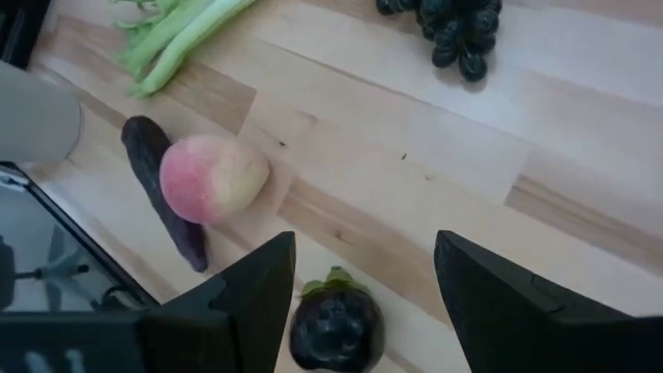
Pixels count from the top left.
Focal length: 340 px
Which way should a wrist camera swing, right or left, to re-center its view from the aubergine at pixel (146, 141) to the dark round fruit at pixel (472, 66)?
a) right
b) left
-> a) right
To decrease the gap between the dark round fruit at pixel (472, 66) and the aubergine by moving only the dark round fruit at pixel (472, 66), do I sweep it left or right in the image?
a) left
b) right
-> a) left
